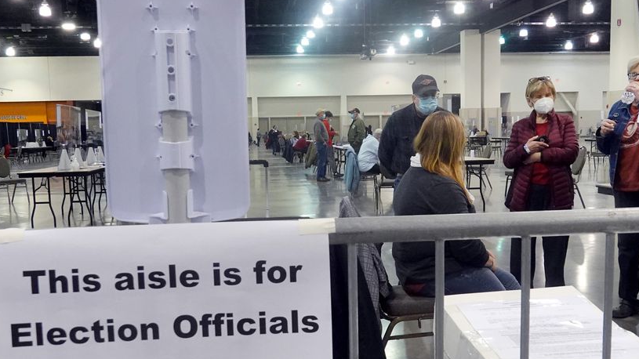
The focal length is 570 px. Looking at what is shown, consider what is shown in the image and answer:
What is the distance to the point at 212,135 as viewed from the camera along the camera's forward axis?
4.27 feet

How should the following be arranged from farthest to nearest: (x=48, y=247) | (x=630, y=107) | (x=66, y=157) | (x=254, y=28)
1. (x=254, y=28)
2. (x=66, y=157)
3. (x=630, y=107)
4. (x=48, y=247)

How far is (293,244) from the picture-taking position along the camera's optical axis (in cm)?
107

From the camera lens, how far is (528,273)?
1.14 m

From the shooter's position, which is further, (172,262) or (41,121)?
(41,121)

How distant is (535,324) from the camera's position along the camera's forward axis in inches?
54.8

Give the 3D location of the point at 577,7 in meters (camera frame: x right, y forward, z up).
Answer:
(6.79, 14.88, 4.53)

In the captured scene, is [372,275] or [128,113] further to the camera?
[372,275]

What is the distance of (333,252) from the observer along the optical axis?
1.37 m

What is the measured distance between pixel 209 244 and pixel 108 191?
0.38m

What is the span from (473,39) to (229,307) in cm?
1838

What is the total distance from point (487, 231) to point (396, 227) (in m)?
0.19

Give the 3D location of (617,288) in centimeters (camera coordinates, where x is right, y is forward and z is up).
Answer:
(214, 406, -78)

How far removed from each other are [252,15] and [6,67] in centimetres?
1070

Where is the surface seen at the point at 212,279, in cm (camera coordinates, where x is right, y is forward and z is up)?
(-20, 106, -18)

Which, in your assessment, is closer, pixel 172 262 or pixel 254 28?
pixel 172 262

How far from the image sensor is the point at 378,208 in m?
7.94

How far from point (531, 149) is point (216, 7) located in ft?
8.36

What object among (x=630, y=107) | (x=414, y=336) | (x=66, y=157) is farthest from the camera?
(x=66, y=157)

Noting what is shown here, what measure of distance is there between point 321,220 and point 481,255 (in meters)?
1.48

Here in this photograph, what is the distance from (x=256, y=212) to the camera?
7.91 m

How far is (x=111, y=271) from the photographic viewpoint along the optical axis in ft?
3.42

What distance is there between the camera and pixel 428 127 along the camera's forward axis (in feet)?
8.31
